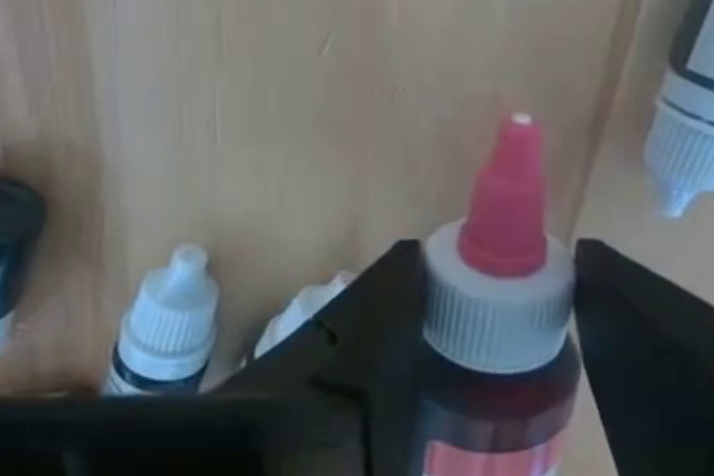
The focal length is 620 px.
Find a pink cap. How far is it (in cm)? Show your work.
Location: (502, 239)
Endpoints: (472, 195), (544, 195)
Apparent size = 544 - 472 = 72 px
True size ≈ 1.1 cm
Distance from the camera = focal length * true size / apparent size = 620 * 1.1 / 72 = 9.5 cm
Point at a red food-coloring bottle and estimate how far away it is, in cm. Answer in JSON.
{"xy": [499, 370], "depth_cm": 9.4}
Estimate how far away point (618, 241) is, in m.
0.125
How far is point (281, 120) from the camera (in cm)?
11.5
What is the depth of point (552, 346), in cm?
9.7
